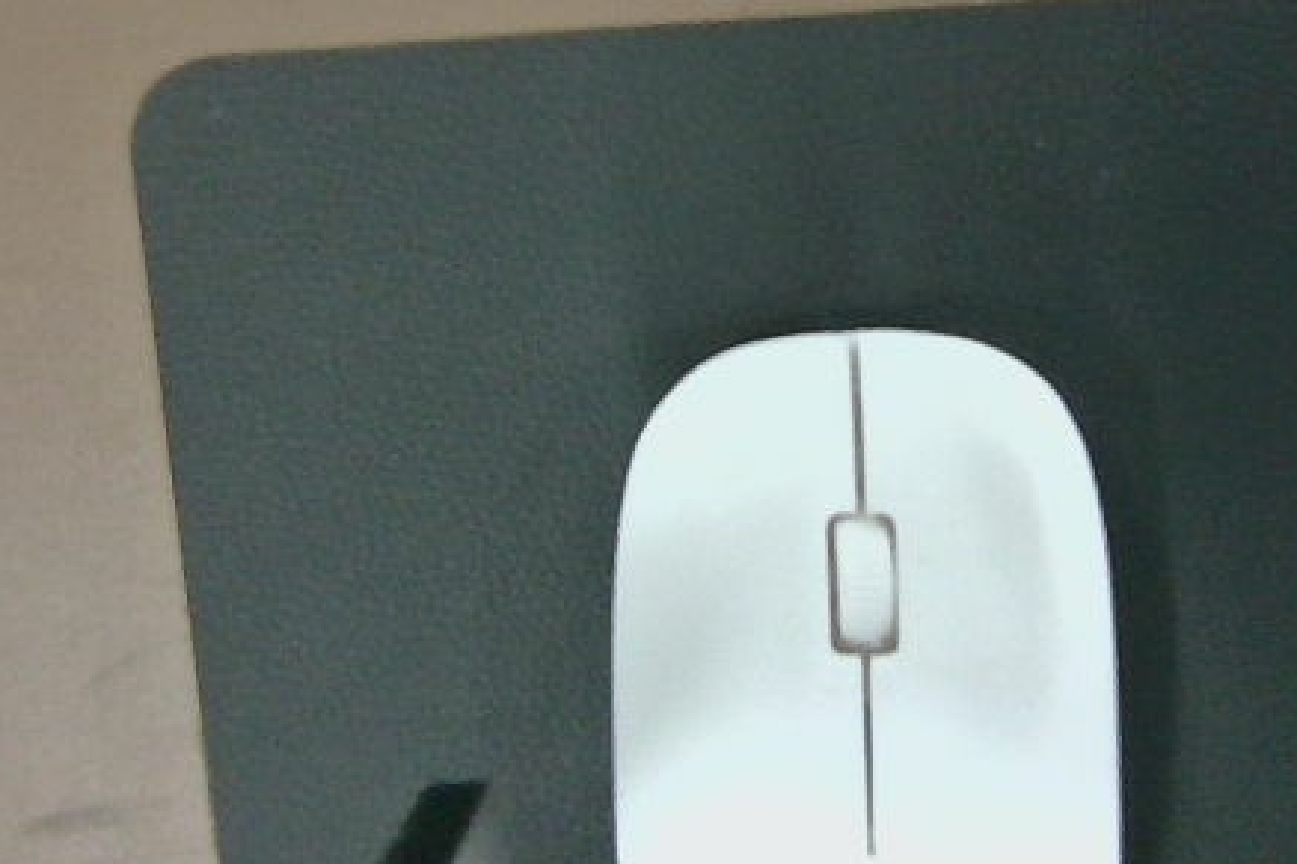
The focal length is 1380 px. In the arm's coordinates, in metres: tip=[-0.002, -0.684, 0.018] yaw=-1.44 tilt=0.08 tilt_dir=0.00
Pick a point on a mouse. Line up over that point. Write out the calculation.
Mouse: pixel (865, 663)
Where the gripper would land: (907, 797)
Error right in the picture ≈ -0.004 m
Error up in the picture ≈ 0.016 m
Picture right, in the arm's axes = (cos(yaw), sin(yaw)) = (cos(-1.44), sin(-1.44)) = (0.130, -0.991)
Picture up, in the arm's axes = (-sin(yaw), cos(yaw)) = (0.991, 0.130)
Move = error right · picture right + error up · picture up = -0.004 · (0.130, -0.991) + 0.016 · (0.991, 0.130) = (0.015, 0.006) m
Target = tip + move = (-0.002, -0.684) + (0.015, 0.006) = (0.013, -0.678) m
Length of the move = √(0.015² + 0.006²) = 0.016 m
Lined up to begin with (within 0.02 m)? 0.016 < 0.02, so yes
